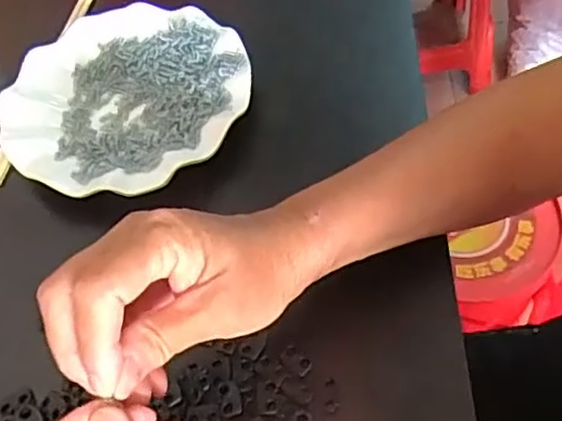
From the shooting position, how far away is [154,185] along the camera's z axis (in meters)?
0.423

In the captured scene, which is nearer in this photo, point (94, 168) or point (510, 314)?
point (94, 168)

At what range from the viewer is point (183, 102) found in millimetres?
475

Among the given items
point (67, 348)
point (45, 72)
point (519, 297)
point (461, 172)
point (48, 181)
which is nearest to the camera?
point (67, 348)

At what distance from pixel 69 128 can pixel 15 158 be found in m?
0.046

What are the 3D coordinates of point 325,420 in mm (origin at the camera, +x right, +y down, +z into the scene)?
(24, 108, 354)

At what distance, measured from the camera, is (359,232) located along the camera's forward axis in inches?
13.18

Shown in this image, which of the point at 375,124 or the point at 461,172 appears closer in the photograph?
the point at 461,172

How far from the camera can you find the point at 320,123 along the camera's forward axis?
0.471m

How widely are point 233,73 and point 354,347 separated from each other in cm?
21.8

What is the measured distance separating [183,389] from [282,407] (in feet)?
0.183

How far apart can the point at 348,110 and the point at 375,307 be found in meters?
0.158

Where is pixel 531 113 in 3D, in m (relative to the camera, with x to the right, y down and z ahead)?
(0.143, -0.056, 0.365)

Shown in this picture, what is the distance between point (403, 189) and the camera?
0.345m

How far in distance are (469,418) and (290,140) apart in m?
0.217

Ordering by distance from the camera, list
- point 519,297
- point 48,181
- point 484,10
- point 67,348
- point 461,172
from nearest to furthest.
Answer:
point 67,348 < point 461,172 < point 48,181 < point 519,297 < point 484,10

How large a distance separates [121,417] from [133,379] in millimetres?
16

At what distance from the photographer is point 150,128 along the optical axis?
473 mm

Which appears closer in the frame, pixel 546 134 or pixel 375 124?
pixel 546 134

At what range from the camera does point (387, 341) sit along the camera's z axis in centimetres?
37.8

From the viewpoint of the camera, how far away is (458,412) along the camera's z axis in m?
0.355

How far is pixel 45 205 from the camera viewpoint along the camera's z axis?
46.9cm

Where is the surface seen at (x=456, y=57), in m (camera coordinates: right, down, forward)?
(0.382, -0.336, 1.384)
